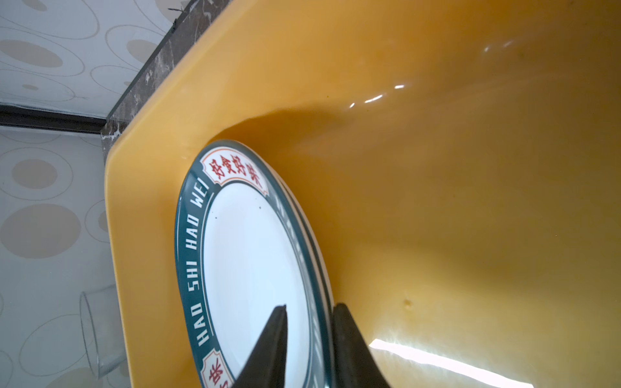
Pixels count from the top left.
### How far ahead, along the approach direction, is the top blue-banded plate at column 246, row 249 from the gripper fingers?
The top blue-banded plate at column 246, row 249 is 6.9 cm ahead.

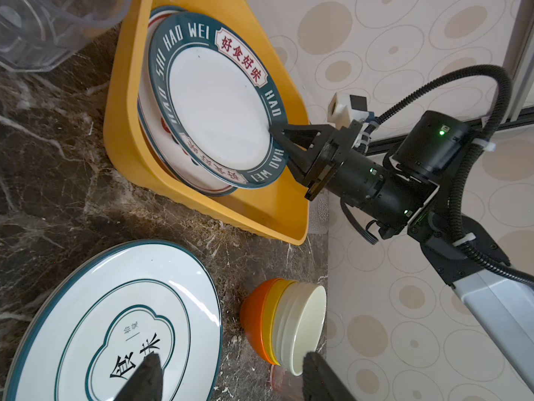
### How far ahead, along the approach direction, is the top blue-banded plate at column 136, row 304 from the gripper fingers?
The top blue-banded plate at column 136, row 304 is 11.7 cm ahead.

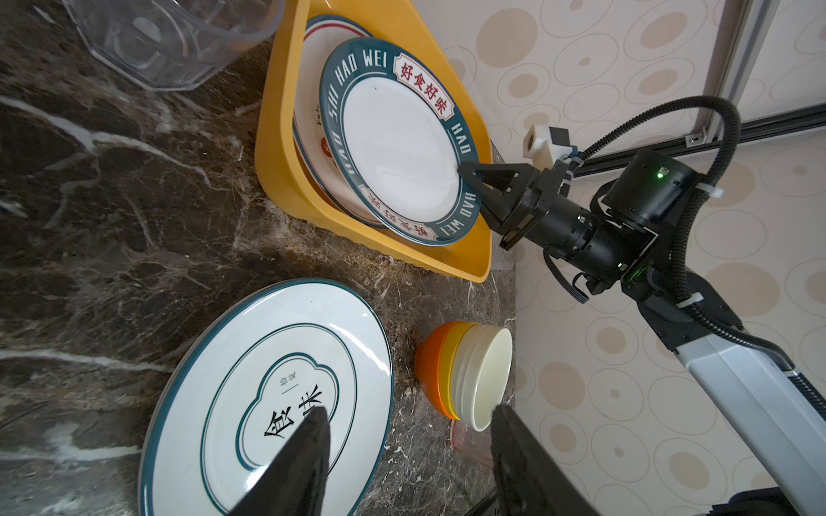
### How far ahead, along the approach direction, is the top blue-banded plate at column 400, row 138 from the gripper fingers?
The top blue-banded plate at column 400, row 138 is 26.5 cm ahead.

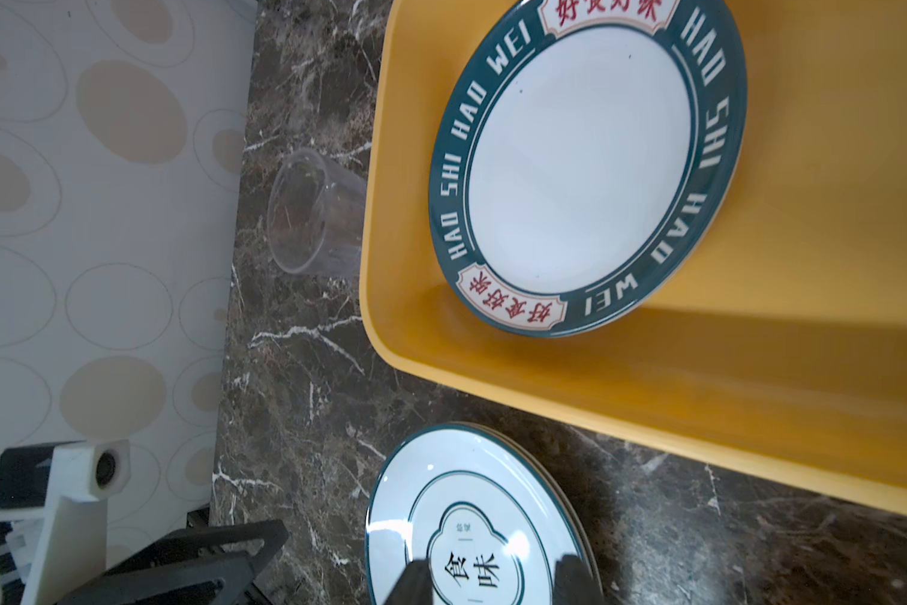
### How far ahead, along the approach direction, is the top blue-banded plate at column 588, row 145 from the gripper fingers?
The top blue-banded plate at column 588, row 145 is 20.8 cm ahead.

